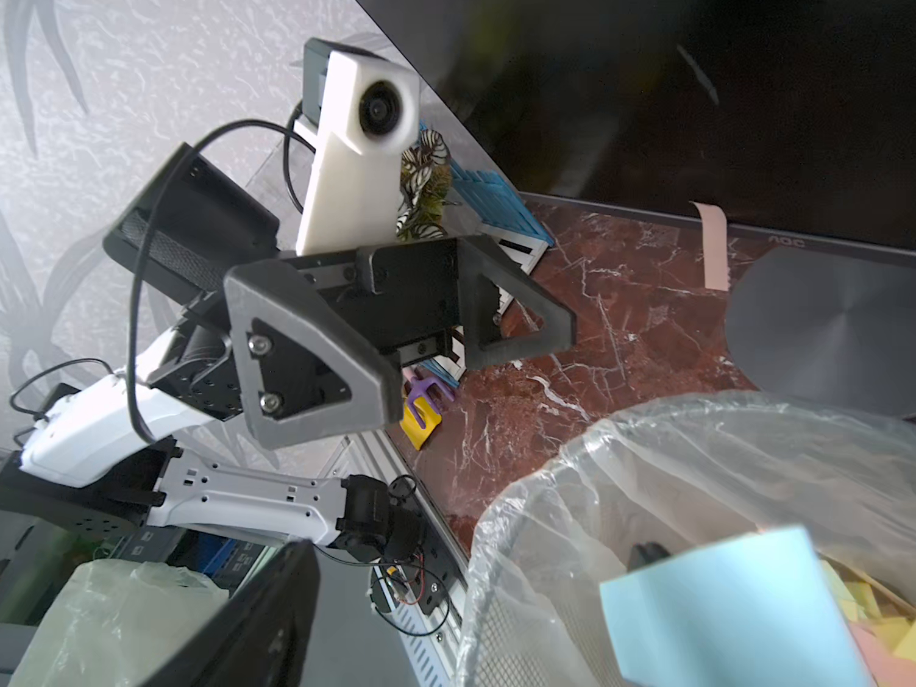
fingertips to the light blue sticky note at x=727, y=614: 5.1 cm
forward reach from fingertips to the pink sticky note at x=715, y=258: 25.2 cm
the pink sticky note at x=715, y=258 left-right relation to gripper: Right
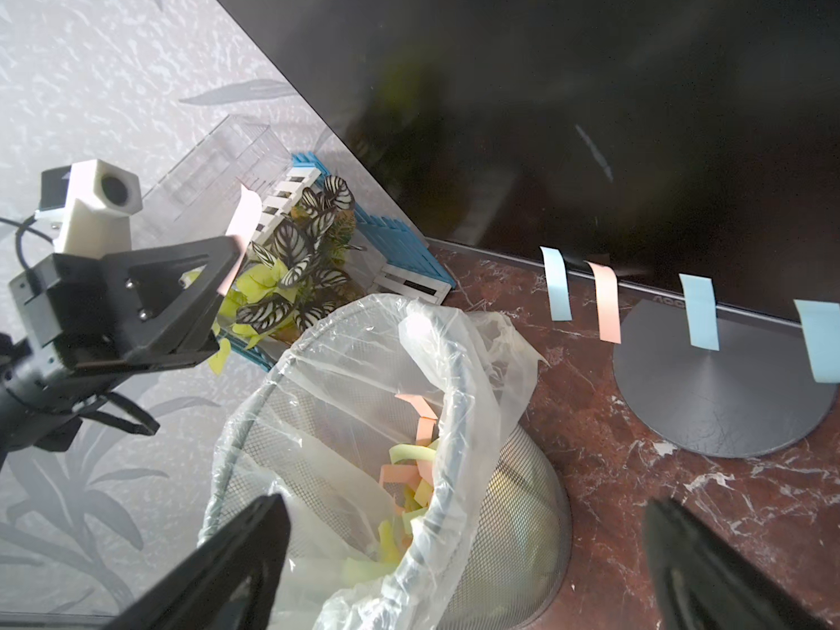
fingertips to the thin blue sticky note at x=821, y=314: 23.9 cm
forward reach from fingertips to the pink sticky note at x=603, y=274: 22.5 cm
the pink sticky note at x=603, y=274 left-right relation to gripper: Right
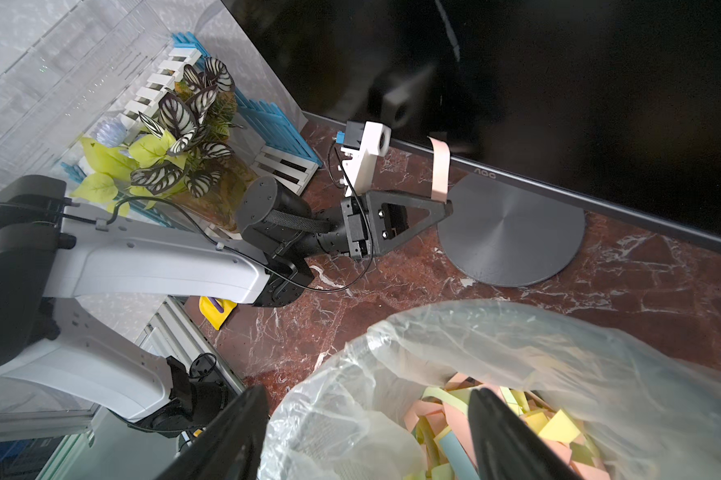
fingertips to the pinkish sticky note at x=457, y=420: 25.2 cm
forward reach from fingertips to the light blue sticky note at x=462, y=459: 9.4 cm
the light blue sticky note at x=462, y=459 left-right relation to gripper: Right
